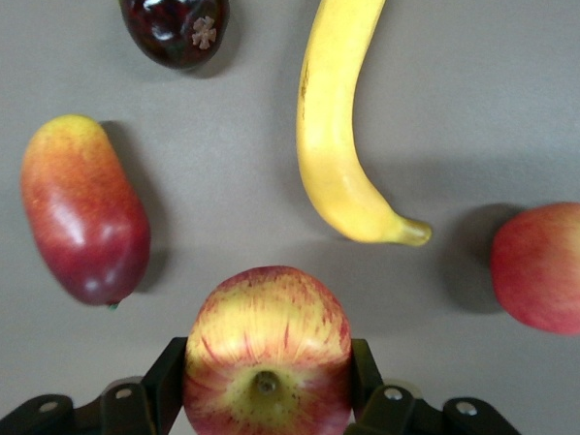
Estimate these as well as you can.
Of the surface at 521,24 and the surface at 557,419, the shallower in depth is the surface at 521,24.
The camera is separated from the surface at 209,46 by 8.6 inches.
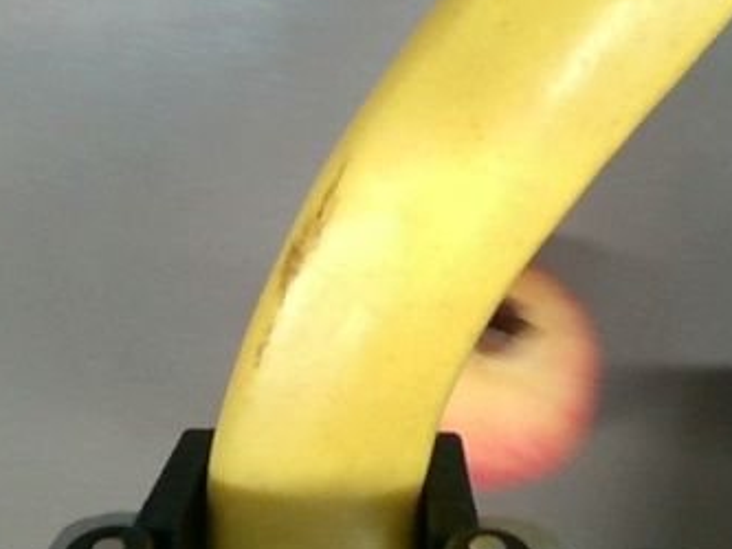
Of the surface at 119,455 and the surface at 493,468, the shallower in depth is the surface at 493,468.
The camera is separated from the surface at 7,361 by 14.3 inches.
